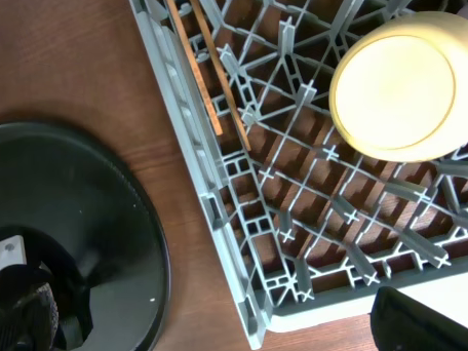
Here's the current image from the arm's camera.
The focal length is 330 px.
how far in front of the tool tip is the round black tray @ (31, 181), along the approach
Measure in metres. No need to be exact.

0.31 metres.

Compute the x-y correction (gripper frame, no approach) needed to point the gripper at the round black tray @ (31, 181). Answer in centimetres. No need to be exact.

Left by 23 centimetres, down by 10 centimetres.

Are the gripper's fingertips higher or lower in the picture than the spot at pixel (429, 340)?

Higher.

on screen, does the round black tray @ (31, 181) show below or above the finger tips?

Above.

